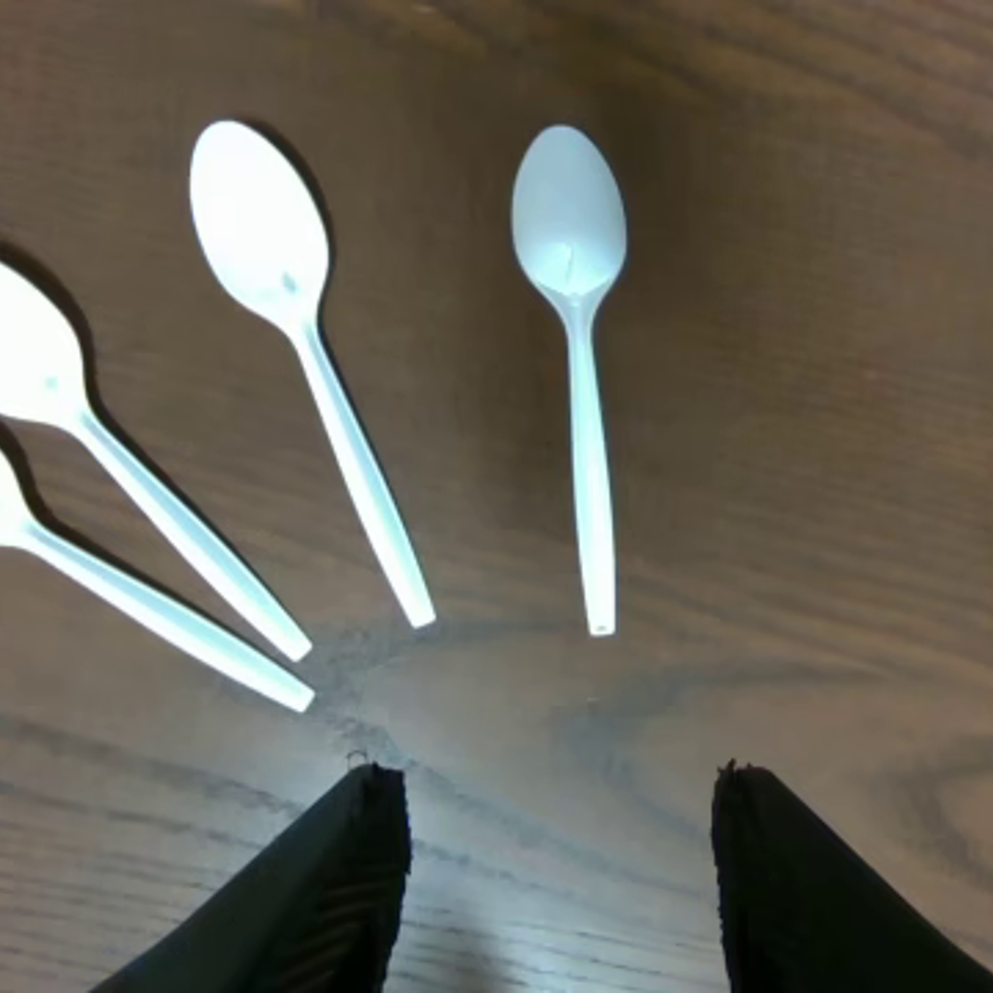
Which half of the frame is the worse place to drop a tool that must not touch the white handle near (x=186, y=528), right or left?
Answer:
left
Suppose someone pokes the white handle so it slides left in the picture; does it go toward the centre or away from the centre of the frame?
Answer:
away from the centre
